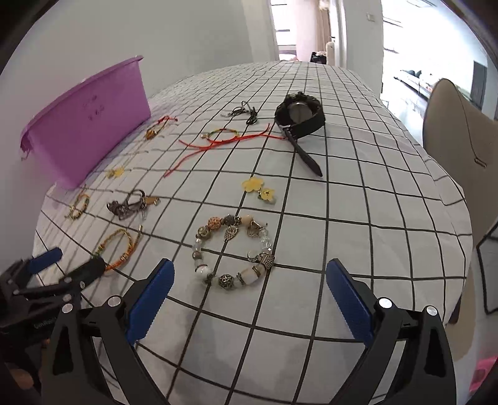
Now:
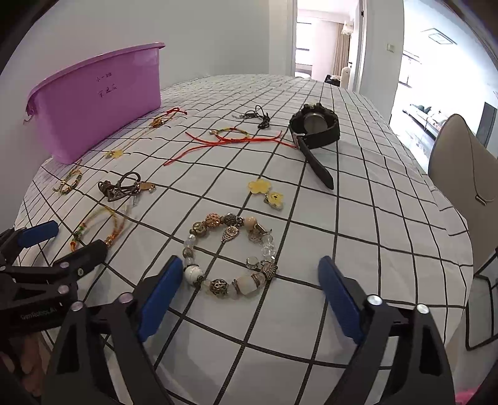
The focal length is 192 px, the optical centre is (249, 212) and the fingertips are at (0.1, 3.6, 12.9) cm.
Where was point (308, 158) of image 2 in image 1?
[296, 148]
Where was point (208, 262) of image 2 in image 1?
[215, 261]
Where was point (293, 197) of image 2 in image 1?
[284, 189]
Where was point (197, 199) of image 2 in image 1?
[199, 205]
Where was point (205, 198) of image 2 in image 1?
[205, 203]
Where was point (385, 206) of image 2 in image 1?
[376, 185]
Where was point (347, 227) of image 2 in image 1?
[338, 211]
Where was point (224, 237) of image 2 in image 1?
[226, 236]
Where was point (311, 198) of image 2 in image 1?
[302, 187]
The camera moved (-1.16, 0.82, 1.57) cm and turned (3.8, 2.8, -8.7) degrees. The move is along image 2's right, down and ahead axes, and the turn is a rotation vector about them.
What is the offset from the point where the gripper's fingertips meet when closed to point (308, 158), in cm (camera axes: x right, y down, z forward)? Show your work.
In image 1: (296, 148)
Lens distortion: small
Corrected for the turn = (296, 148) rotated by (-3.8, -2.8, 8.7) degrees = (293, 169)
Parallax in x = 293 - 308 = -15 px
Pixels from centre = 293 - 249 = 44 px
Depth = (focal length * move right - pixels from centre * move ahead) / parallax = (192 * (-1.16) - 44 * 1.57) / (-15) = (-222.72 - 69.08) / (-15) = -291.8 / (-15) = 19.5 cm
Right of the camera ~ 6.4 cm
Down from the camera ~ -5.9 cm
Offset = (right, down, depth) - fingertips = (6.4, -5.9, 19.5) - (0.1, 3.6, 12.9) = (6.3, -9.5, 6.6) cm
Between the fingers? no
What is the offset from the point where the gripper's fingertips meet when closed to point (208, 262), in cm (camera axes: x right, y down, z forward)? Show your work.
In image 1: (215, 261)
Lens distortion: small
Corrected for the turn = (215, 261) rotated by (-3.8, -2.8, 8.7) degrees = (196, 269)
Parallax in x = 196 - 208 = -12 px
Pixels from centre = 196 - 249 = -53 px
Depth = (focal length * move right - pixels from centre * move ahead) / parallax = (192 * (-1.16) - (-53) * 1.57) / (-12) = (-222.72 - (-83.21)) / (-12) = -139.51 / (-12) = 11.6 cm
Right of the camera ~ -2.6 cm
Down from the camera ~ 3.2 cm
Offset = (right, down, depth) - fingertips = (-2.6, 3.2, 11.6) - (0.1, 3.6, 12.9) = (-2.7, -0.4, -1.3) cm
Between the fingers? maybe
